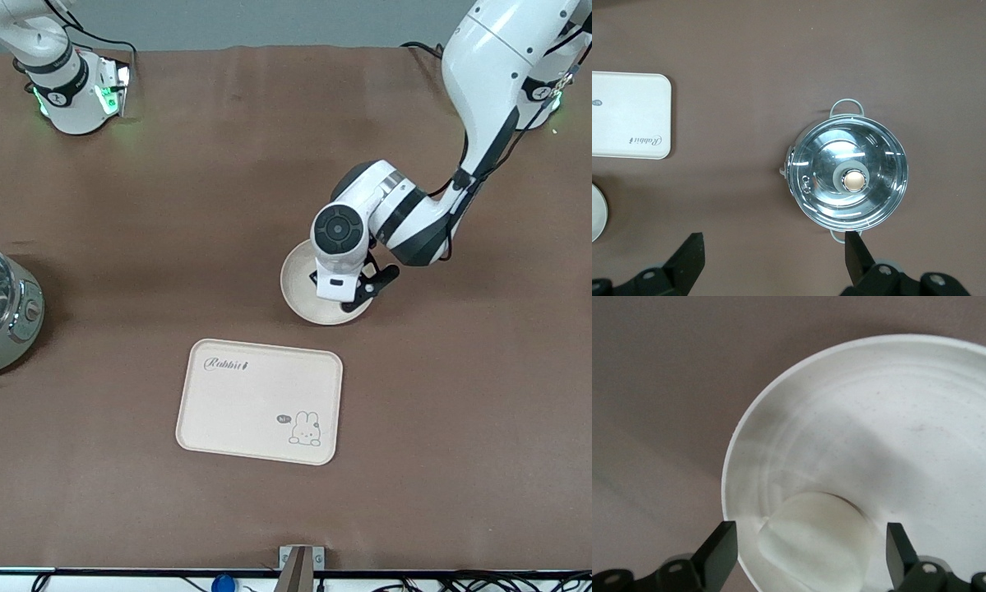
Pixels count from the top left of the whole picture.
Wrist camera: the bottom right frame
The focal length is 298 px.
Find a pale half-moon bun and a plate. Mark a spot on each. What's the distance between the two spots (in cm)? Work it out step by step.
Pale half-moon bun: at (815, 538), depth ≈ 16.0 cm
Plate: at (927, 435), depth ≈ 15.5 cm
Offset across the image ≈ 8.1 cm
Depth offset = 16.0 − 15.5 = 0.5 cm
Distance = √(offset across the image² + depth offset²) = √(8.1² + 0.5²) = 8.1 cm
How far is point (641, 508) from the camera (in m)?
0.226
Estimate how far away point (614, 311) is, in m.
0.181
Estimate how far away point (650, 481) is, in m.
0.216
